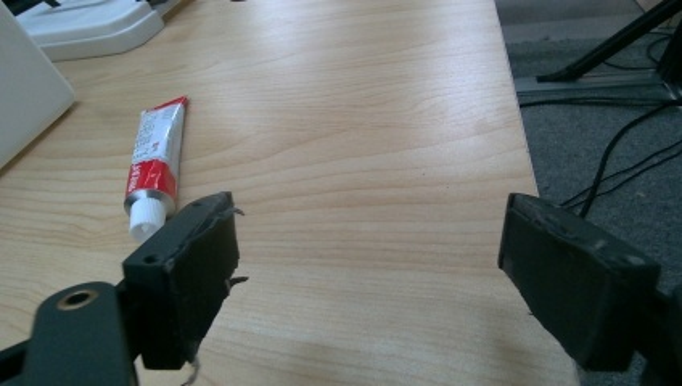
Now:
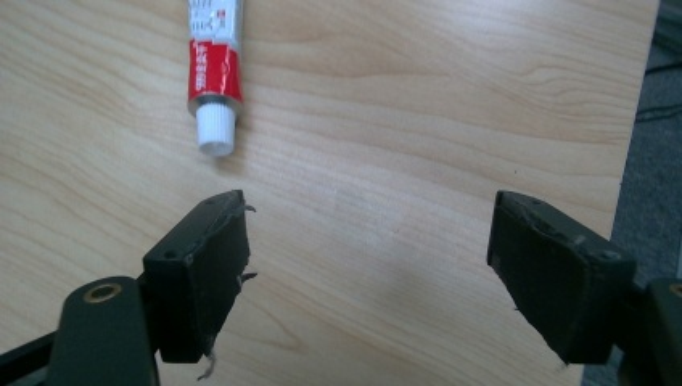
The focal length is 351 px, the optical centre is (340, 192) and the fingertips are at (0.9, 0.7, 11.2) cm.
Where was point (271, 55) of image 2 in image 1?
[202, 164]
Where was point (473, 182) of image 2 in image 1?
[387, 195]
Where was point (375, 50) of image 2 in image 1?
[284, 135]
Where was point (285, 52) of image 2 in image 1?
[213, 159]
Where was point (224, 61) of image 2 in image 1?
[154, 169]
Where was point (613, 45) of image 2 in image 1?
[478, 69]
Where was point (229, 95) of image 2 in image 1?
[155, 188]
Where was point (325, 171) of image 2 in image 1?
[250, 228]
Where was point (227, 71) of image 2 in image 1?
[156, 175]
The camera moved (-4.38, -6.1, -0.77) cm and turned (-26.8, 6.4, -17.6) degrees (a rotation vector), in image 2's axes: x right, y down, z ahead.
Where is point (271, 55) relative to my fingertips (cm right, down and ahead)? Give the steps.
Match in image 1: (202, 164)
Lens distortion: small
Corrected for the turn = (202, 164) rotated by (26.8, -6.4, 17.6) degrees = (168, -91)
Parallax in y = -91 − 55 = -146 px
Pixels from centre = -91 − 192 = -283 px
Depth = (focal length × move down − pixels from centre × move ahead) ÷ parallax = (351 × (-6.1) − (-283) × (-0.77)) ÷ (-146) = (-2141.1 − 217.91) ÷ (-146) = -2359.01 ÷ (-146) = 16.2 cm
Right of the camera = (x − centre x) × depth ÷ focal length = (271 − 340) × 16.2 ÷ 351 = -3.2 cm
Down from the camera = (y − centre y) × depth ÷ focal length = (55 − 192) × 16.2 ÷ 351 = -6.3 cm
From the fingertips = (right, down, depth) − fingertips = (-3.2, -6.3, 16.2) − (0.9, 0.7, 11.2) = (-4.1, -7.0, 5.0) cm
Would the fingertips close on that exact spot? no
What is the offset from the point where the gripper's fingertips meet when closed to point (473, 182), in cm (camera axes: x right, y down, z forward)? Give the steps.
Match in image 1: (387, 195)
Lens distortion: small
Corrected for the turn = (387, 195) rotated by (26.8, -6.4, 17.6) degrees = (374, 32)
Parallax in y = 32 − 182 = -150 px
Pixels from centre = 32 − 192 = -160 px
Depth = (focal length × move down − pixels from centre × move ahead) ÷ parallax = (351 × (-6.1) − (-160) × (-0.77)) ÷ (-150) = (-2141.1 − 123.2) ÷ (-150) = -2264.3 ÷ (-150) = 15.1 cm
Right of the camera = (x − centre x) × depth ÷ focal length = (473 − 340) × 15.1 ÷ 351 = 5.7 cm
Down from the camera = (y − centre y) × depth ÷ focal length = (182 − 192) × 15.1 ÷ 351 = -0.4 cm
From the fingertips = (right, down, depth) − fingertips = (5.7, -0.4, 15.1) − (0.9, 0.7, 11.2) = (4.8, -1.1, 3.9) cm
Would the fingertips close on that exact spot? no
